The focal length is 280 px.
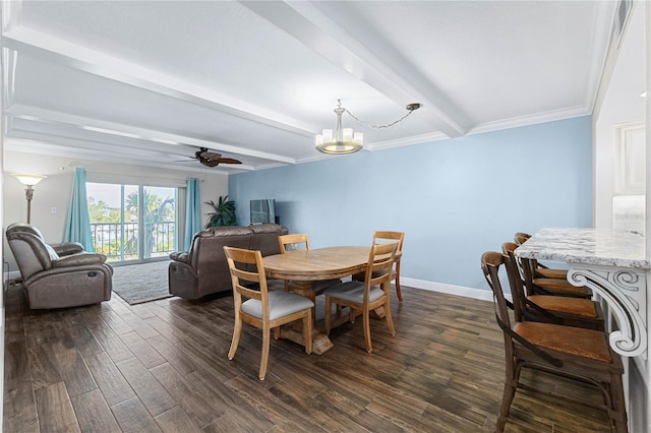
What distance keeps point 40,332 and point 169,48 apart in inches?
115

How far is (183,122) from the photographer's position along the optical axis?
3740 mm

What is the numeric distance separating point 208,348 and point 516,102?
391 cm

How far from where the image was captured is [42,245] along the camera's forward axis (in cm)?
337

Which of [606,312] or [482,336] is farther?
[482,336]

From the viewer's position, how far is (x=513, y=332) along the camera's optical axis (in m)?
1.29

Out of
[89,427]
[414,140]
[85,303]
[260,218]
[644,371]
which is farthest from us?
[260,218]

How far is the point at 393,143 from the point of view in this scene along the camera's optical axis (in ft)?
15.2

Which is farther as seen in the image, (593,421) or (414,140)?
(414,140)

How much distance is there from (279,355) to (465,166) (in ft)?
11.1

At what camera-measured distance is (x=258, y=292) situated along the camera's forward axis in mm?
2125

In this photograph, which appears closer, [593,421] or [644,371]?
[644,371]

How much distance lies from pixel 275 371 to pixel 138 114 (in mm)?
3279

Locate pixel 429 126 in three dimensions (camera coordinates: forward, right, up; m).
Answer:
(3.87, 1.42, 1.22)

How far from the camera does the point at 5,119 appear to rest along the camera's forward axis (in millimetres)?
3457

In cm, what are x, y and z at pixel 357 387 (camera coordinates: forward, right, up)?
(193, 22, -116)

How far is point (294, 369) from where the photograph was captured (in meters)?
2.17

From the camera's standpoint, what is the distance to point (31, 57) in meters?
2.11

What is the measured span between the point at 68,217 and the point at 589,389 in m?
7.67

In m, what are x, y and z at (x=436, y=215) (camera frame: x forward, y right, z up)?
(4.21, 1.64, 0.01)

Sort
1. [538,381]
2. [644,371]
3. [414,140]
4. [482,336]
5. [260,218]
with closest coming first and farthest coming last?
1. [644,371]
2. [538,381]
3. [482,336]
4. [414,140]
5. [260,218]

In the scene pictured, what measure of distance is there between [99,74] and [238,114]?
1.21m

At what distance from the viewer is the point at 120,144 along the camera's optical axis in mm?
4859
